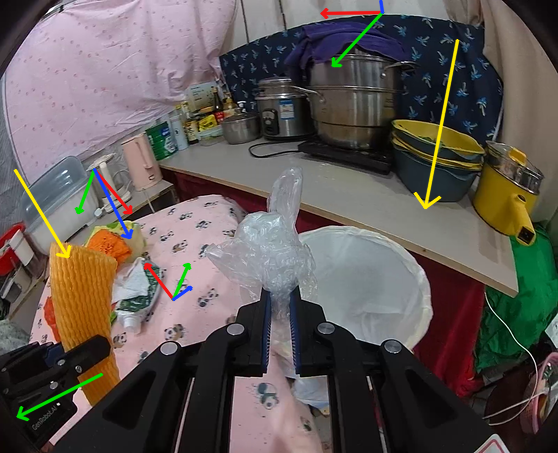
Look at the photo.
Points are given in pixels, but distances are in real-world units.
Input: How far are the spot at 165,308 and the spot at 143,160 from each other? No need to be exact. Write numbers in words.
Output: seventy-four centimetres
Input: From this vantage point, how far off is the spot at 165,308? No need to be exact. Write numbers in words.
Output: thirty centimetres
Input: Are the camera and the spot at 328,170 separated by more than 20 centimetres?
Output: yes
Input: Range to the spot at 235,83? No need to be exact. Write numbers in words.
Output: one hundred seven centimetres
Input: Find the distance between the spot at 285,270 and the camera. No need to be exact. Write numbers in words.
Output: eleven centimetres
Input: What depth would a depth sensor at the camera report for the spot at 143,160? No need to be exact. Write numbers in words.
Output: seventy-five centimetres
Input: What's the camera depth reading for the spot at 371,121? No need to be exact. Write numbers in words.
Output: forty-six centimetres
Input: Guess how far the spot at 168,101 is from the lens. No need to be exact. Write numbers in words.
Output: ninety-three centimetres
